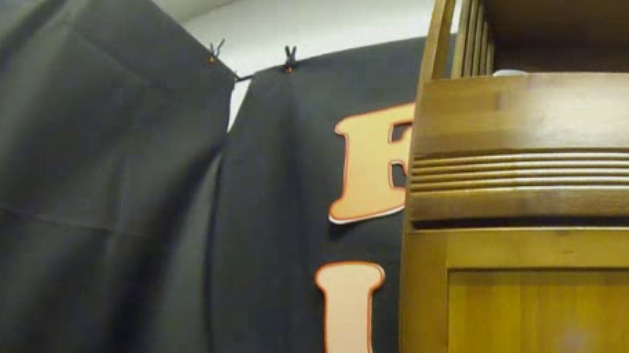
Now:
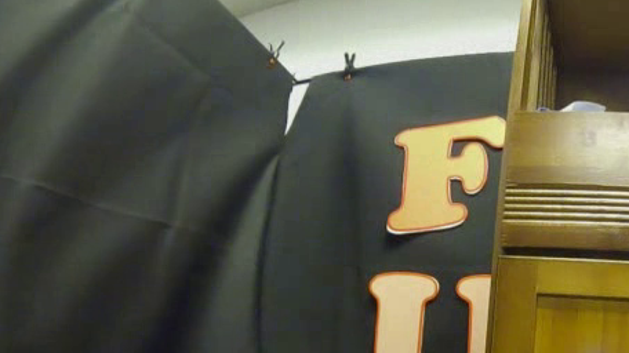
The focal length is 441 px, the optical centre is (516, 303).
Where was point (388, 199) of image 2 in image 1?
[330, 189]
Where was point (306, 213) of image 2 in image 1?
[251, 209]
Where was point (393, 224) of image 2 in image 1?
[335, 213]
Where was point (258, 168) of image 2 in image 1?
[200, 168]
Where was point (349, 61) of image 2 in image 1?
[290, 54]
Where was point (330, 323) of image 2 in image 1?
[281, 319]
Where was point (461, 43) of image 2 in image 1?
[403, 28]
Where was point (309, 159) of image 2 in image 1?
[252, 155]
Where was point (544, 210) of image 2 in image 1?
[454, 179]
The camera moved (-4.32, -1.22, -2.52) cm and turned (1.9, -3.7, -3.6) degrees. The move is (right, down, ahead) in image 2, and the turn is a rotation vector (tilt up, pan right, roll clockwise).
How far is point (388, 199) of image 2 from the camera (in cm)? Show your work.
Match in image 1: (330, 189)
Lens distortion: too large to triangulate
Depth: about 92.1 cm
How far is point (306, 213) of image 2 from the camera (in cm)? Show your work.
Match in image 1: (251, 209)
Lens distortion: too large to triangulate
Depth: about 90.6 cm
